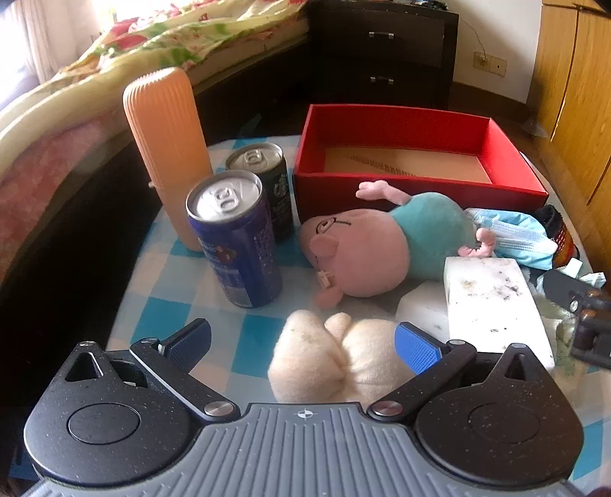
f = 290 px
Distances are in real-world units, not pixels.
How far is it from pixel (123, 320) over to pixel (323, 46)?
1.127 m.
distance from camera to pixel (323, 46)?
0.892 m.
how far away is pixel (260, 35) from pixel (372, 22)
0.452 m.
